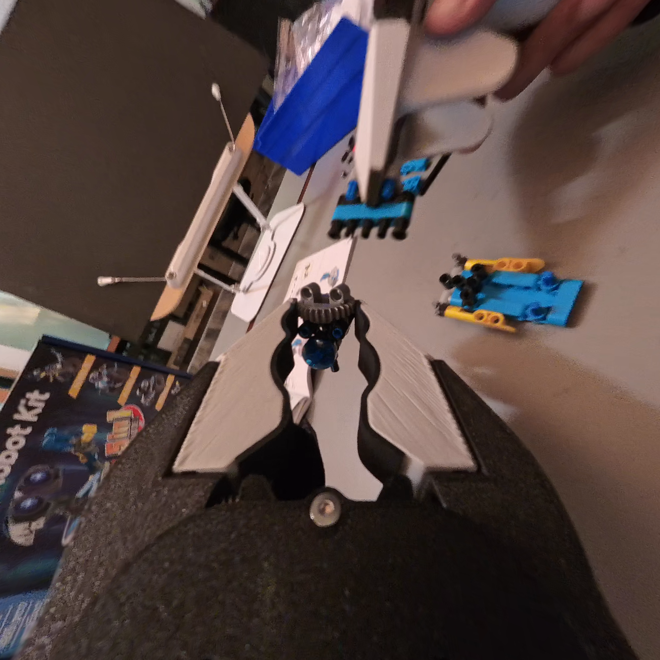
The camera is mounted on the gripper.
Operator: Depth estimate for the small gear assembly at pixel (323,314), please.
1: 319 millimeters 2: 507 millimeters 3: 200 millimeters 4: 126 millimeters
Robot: 4
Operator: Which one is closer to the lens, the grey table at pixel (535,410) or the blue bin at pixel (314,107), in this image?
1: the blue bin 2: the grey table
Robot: 2
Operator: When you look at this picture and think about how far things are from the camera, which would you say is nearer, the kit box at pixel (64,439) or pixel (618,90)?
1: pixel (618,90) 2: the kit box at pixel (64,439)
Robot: 1
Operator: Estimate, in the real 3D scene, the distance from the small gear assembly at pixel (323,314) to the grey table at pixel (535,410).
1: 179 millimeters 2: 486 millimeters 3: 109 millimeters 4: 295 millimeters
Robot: 3
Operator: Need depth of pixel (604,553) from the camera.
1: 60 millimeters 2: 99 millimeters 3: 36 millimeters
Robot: 2
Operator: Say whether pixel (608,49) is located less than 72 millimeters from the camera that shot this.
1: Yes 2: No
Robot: 2
